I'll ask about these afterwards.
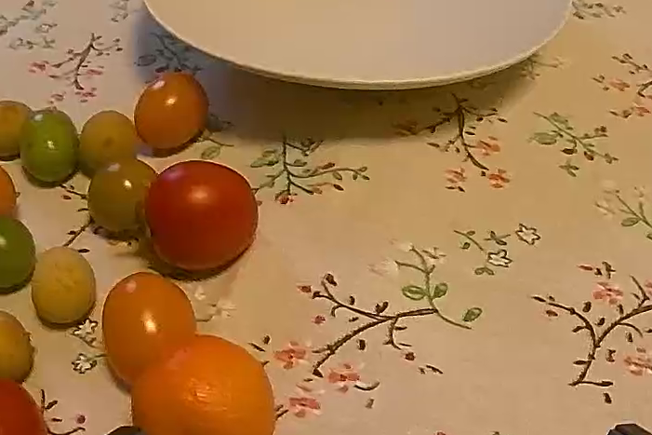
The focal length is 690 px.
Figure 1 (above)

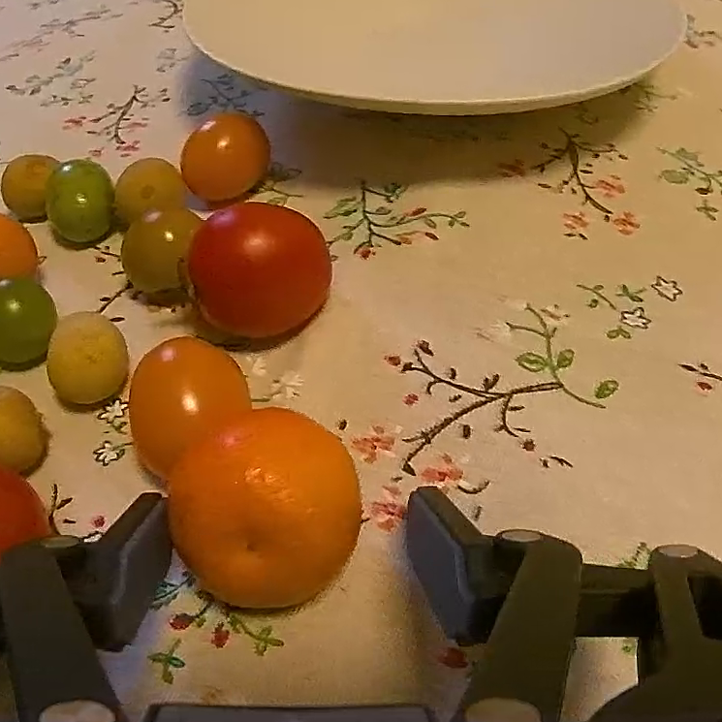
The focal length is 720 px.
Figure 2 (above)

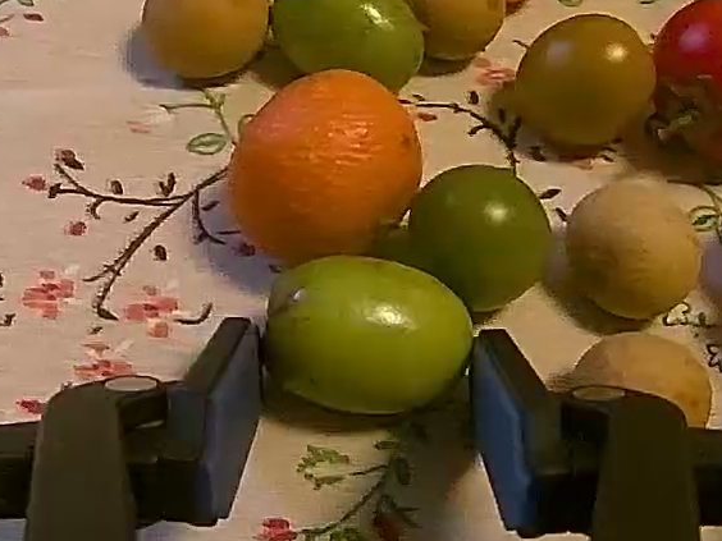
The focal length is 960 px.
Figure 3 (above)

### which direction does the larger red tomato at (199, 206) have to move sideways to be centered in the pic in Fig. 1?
Right.

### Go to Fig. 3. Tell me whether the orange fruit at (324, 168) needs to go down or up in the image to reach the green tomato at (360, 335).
Down.

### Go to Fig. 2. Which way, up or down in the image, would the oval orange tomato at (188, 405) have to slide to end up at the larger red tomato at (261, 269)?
Up.

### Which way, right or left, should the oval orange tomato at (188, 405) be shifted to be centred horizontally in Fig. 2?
Right.

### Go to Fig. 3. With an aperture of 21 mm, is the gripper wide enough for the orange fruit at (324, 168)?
No.

